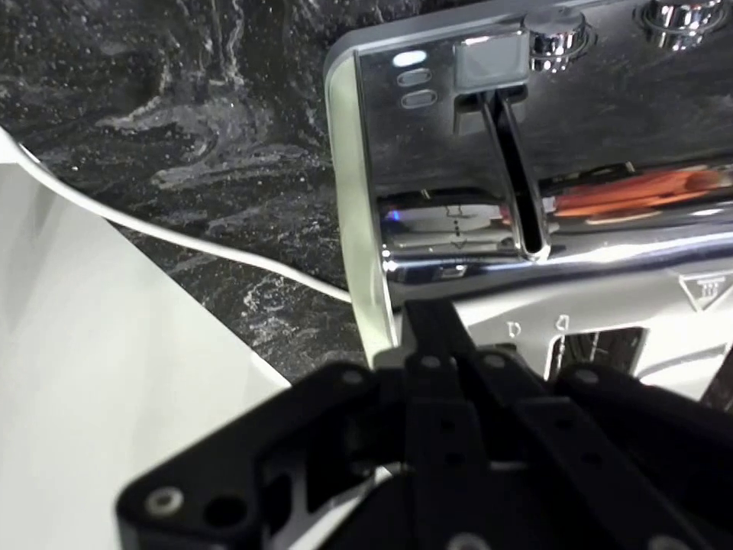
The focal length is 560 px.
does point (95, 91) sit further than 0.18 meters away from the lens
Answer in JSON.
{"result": true}
